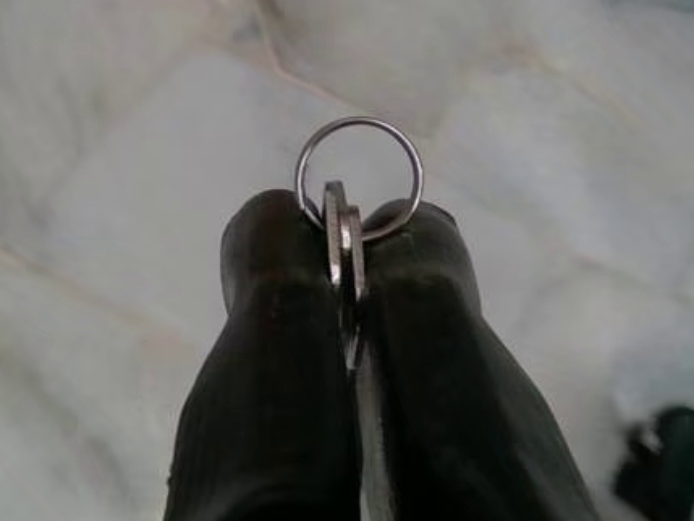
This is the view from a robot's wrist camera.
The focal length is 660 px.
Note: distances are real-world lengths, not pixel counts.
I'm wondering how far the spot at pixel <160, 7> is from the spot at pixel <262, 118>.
16.4 centimeters
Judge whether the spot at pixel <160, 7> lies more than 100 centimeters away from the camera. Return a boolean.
false
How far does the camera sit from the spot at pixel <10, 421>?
63.5 centimeters
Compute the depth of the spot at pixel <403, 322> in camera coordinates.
6.9 centimeters
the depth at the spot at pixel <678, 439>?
63.9 centimeters
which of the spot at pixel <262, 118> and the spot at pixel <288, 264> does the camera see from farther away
the spot at pixel <262, 118>
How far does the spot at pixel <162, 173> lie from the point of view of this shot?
66.3 centimeters
